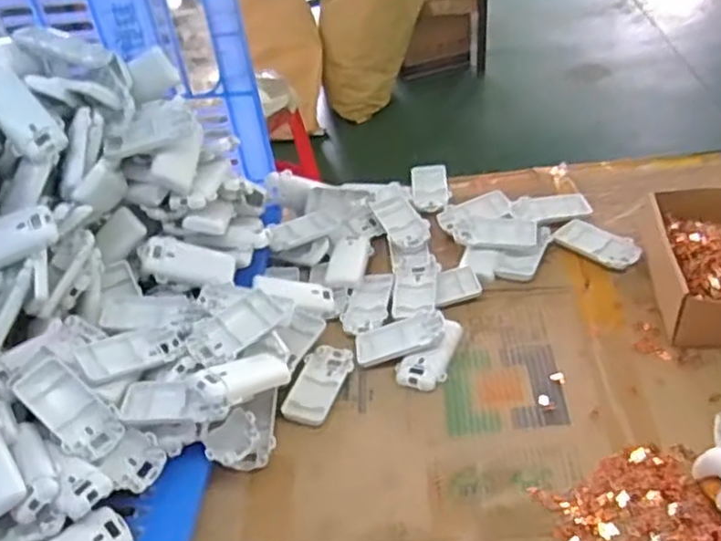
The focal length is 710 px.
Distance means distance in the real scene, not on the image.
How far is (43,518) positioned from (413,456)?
0.311 m

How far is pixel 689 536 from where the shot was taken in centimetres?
54.4

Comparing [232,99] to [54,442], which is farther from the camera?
[232,99]

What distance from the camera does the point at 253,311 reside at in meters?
0.687

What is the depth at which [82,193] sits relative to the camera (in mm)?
689

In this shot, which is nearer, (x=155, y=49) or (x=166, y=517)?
(x=166, y=517)

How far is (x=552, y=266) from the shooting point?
0.792 m

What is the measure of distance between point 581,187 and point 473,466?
1.415 ft

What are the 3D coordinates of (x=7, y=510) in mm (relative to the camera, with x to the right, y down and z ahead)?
(-270, 184, 531)

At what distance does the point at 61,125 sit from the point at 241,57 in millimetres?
202

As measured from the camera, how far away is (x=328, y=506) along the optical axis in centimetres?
60.8

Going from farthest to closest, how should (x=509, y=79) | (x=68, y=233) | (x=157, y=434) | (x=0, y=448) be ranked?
(x=509, y=79) → (x=68, y=233) → (x=157, y=434) → (x=0, y=448)

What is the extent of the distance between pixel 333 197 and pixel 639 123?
1.337 meters

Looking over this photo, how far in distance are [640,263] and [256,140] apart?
44.7 cm

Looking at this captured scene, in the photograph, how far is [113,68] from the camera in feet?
2.506

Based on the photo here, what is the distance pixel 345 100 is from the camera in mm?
2217

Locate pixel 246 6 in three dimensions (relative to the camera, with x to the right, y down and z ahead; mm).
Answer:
(-309, -710, 2015)

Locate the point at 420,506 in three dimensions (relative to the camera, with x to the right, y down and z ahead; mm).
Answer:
(51, 203, 596)

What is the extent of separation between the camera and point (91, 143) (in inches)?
27.86

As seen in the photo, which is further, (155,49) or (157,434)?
(155,49)

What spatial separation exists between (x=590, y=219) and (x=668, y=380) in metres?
0.242

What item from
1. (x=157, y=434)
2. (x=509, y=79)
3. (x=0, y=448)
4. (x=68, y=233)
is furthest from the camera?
(x=509, y=79)

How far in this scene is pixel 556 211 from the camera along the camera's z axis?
0.857 metres
